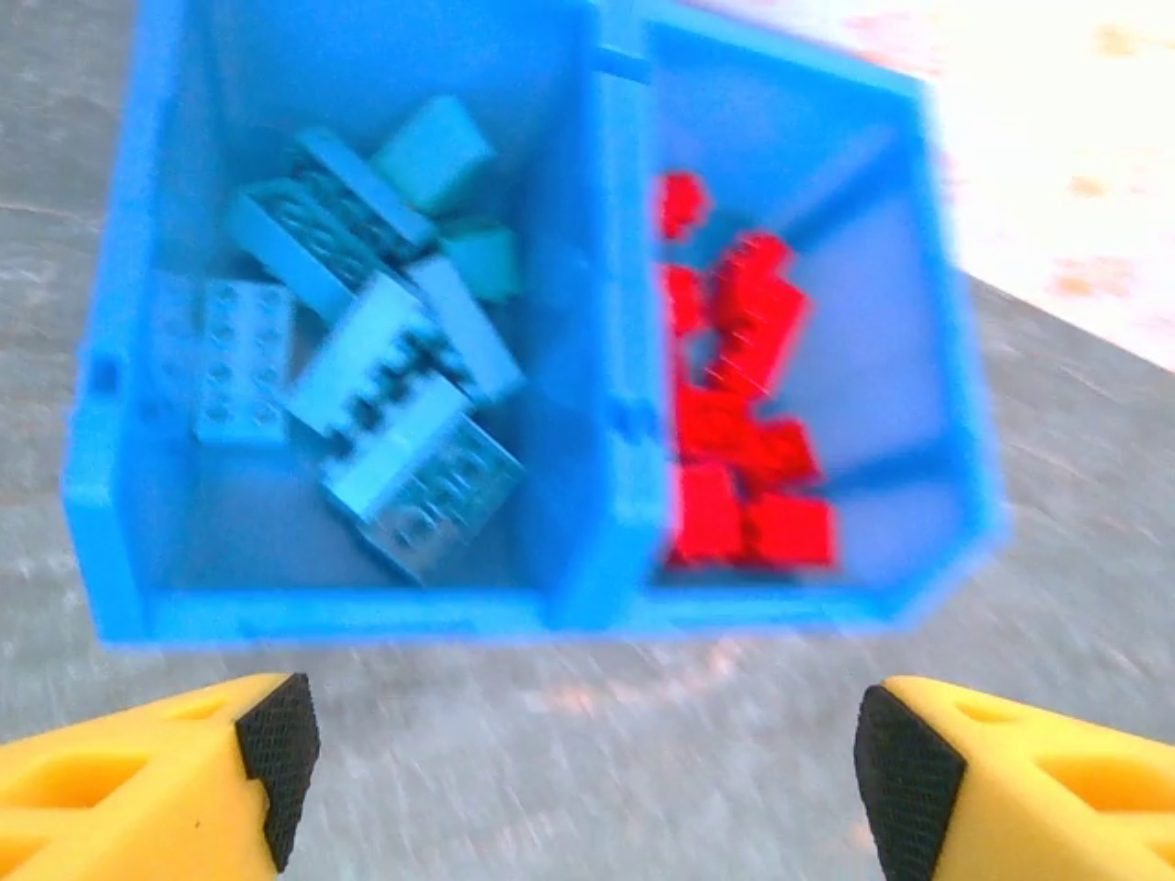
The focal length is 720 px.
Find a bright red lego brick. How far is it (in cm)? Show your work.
Location: (790, 531)
Edges: (790, 496), (790, 566)
Size in pixels = 566 - 496 = 70 px
Actual size ≈ 3.2 cm
Distance = focal length × actual size / size in pixels = 720 × 3.2 / 70 = 32.9 cm
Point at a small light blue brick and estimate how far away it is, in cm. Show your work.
Location: (434, 160)
Edges: (402, 194), (474, 121)
Size in pixels = √((474 - 402)² + (194 - 121)²) = 103 px
Actual size ≈ 4.4 cm
Distance = focal length × actual size / size in pixels = 720 × 4.4 / 103 = 30.8 cm
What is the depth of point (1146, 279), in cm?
45.3
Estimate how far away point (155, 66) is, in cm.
20.2
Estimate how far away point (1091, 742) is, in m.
0.071
